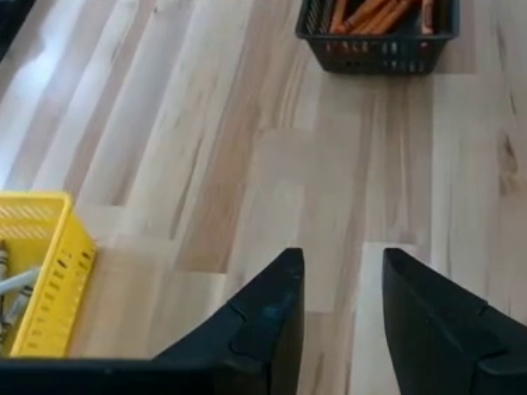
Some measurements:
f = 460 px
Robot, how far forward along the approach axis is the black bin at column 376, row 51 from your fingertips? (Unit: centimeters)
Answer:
25.0cm
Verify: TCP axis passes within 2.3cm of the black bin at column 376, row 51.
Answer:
No
